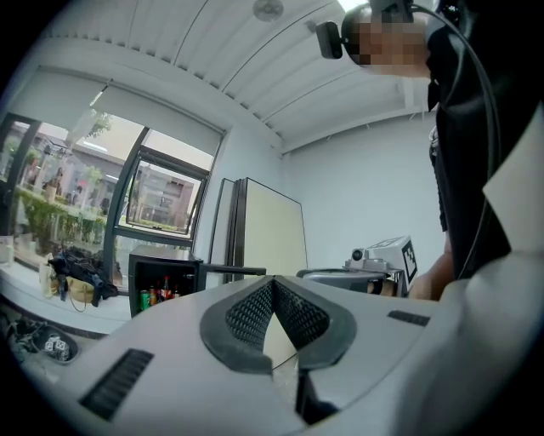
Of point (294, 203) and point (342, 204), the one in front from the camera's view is point (342, 204).
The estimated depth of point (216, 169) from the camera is 137 cm.
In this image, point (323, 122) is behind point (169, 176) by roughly 28 cm.
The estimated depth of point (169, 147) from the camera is 115 cm.
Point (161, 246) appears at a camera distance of 113 cm.
